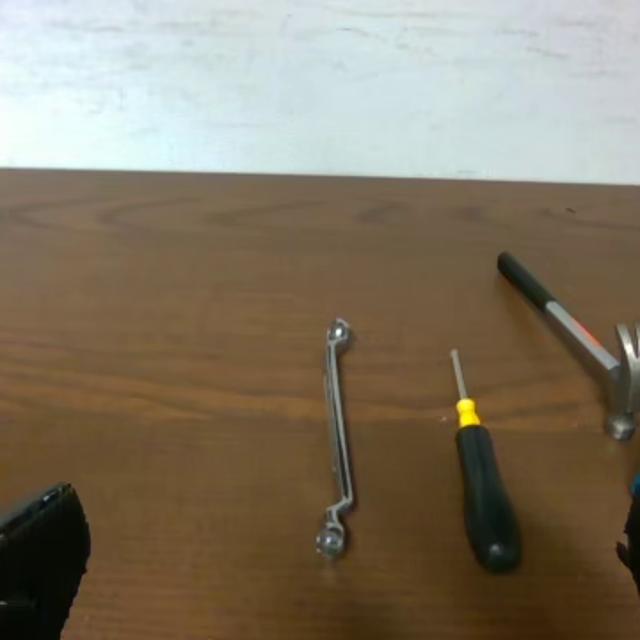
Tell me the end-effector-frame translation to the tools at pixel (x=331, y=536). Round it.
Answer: Using the gripper's own axes, the move from the fingertips to the tools at pixel (x=331, y=536) is 1 centimeter left, 12 centimeters down and 12 centimeters forward.
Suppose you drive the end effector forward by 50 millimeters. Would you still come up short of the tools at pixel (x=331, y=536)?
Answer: yes
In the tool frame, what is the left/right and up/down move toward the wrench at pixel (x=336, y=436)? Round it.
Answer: The gripper should go 1 centimeter to the left and 12 centimeters down.
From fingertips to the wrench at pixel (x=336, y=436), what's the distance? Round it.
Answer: It measures 22 centimeters.
